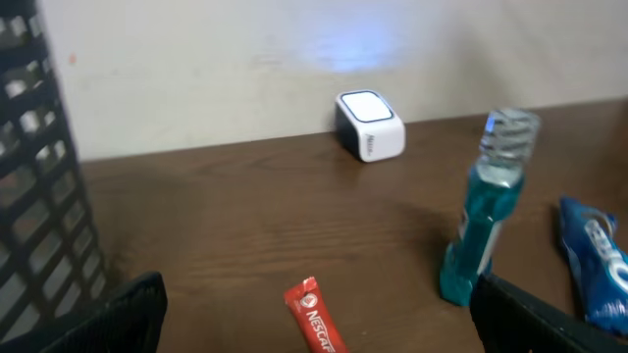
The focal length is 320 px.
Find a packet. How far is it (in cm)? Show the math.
Pixel: (304, 299)
Opposite edges: (301, 327), (328, 314)
Apparent span = √((328 - 301)² + (327 - 314)²) = 30 px
True span ≈ 2.5 cm
Depth = focal length × true span / apparent span = 320 × 2.5 / 30 = 26.7 cm
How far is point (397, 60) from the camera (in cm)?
62.1
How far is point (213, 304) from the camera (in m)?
0.295
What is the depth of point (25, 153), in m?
0.171
